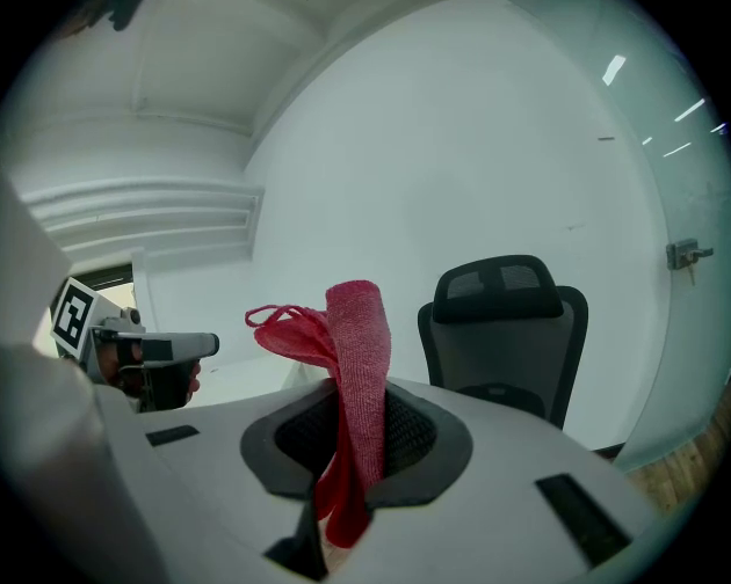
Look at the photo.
Who is nearer to the camera, pixel (310,264) or pixel (520,241)? Pixel (520,241)
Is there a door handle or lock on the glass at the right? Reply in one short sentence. Yes, a metal lock is fitted to the glass.
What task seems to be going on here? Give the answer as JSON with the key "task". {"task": "picking up or handling a cloth with a gripper"}
The red cloth at (347,380) or the chair at (509,334): which one is nearer the camera? The red cloth
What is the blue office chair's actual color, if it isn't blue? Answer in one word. Black
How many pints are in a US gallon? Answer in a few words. Eight pints
